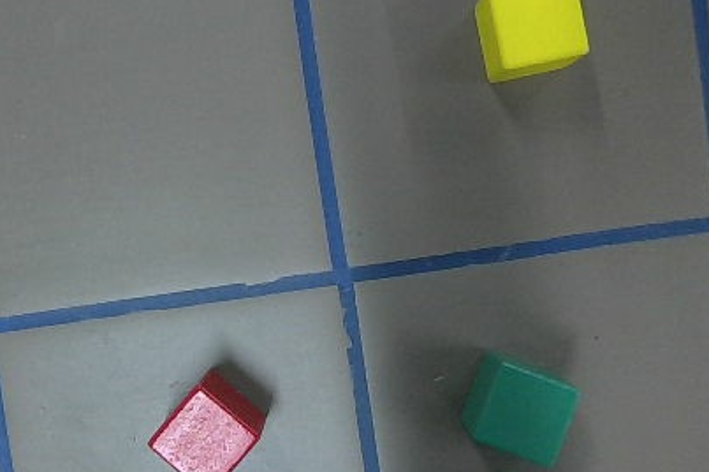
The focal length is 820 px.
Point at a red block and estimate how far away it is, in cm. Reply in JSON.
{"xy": [215, 427], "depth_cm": 48.5}
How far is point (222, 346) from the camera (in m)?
0.532
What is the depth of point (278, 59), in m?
0.522
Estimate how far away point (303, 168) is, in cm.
52.4
